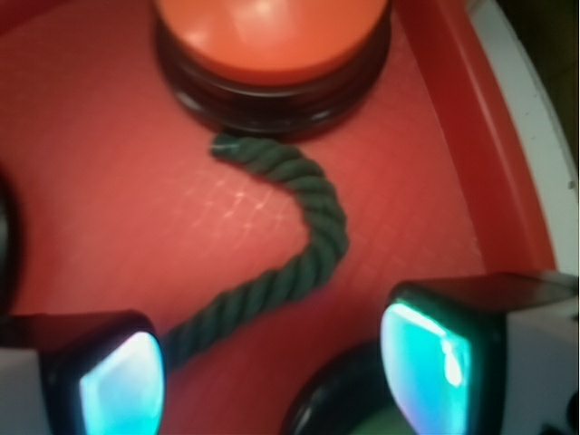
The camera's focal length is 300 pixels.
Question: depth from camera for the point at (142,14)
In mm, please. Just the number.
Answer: 119

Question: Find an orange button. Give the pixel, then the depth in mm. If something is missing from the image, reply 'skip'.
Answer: (272,50), 82 mm

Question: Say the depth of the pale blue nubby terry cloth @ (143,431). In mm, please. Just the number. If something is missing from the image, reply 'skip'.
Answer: skip

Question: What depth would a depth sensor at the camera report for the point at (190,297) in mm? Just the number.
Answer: 105

